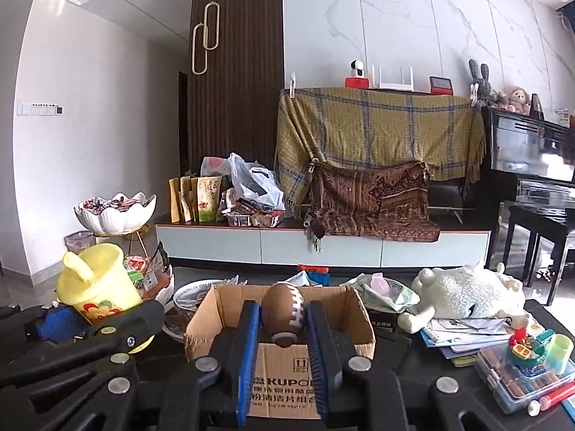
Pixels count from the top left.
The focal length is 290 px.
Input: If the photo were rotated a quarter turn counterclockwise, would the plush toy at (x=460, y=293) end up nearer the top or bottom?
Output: Top
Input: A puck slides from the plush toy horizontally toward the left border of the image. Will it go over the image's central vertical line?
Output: Yes
